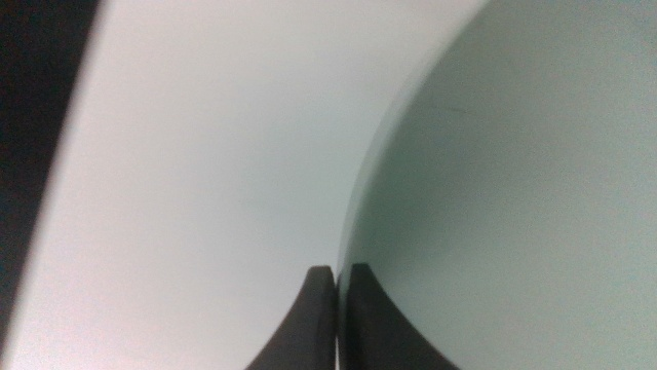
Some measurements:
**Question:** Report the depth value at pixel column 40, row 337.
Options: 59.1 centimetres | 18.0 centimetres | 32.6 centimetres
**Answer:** 18.0 centimetres

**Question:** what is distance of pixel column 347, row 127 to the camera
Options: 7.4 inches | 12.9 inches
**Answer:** 7.4 inches

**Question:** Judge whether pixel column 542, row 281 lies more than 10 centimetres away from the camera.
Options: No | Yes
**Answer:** Yes

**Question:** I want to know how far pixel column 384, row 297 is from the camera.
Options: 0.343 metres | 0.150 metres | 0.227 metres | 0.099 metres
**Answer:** 0.099 metres

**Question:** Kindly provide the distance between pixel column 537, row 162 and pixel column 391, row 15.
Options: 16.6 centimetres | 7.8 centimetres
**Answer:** 7.8 centimetres

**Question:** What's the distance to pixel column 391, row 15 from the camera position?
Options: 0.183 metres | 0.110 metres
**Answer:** 0.183 metres

